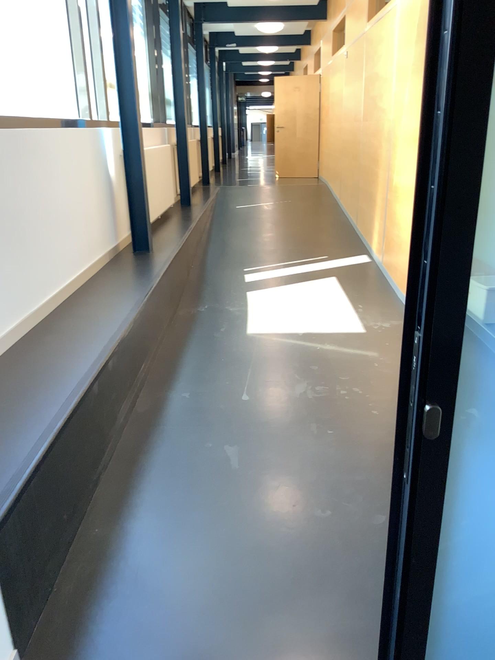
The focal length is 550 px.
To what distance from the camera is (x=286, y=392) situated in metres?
3.32

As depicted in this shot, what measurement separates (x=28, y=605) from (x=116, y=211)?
3.55 metres

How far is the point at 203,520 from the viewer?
224 cm

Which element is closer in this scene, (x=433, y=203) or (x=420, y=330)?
(x=433, y=203)

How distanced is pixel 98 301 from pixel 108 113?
187cm

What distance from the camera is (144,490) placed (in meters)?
2.44

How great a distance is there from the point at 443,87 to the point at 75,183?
10.9 feet

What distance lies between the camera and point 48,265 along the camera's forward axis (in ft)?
10.8

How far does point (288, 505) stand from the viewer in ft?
7.62

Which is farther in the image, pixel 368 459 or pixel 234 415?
pixel 234 415

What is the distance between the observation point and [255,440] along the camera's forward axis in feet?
9.22

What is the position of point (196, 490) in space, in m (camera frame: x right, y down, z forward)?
(-0.22, 0.74, 2.44)

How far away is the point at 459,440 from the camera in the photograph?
1075mm

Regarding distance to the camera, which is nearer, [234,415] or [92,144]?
[234,415]

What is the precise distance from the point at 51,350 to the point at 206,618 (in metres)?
1.50

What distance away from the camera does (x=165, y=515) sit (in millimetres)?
2277

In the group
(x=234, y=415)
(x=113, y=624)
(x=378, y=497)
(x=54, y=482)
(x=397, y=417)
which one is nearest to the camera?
(x=397, y=417)

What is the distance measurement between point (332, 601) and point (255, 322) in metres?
2.78

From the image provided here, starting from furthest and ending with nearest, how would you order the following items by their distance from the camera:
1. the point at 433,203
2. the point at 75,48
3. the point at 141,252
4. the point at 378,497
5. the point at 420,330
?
the point at 141,252 > the point at 75,48 > the point at 378,497 > the point at 420,330 > the point at 433,203

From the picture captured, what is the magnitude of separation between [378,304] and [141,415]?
8.34 feet

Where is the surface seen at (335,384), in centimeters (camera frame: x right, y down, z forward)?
(55, 38, 340)

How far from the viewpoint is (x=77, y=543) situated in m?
2.12

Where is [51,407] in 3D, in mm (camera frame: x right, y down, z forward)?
(-771, 335, 2166)
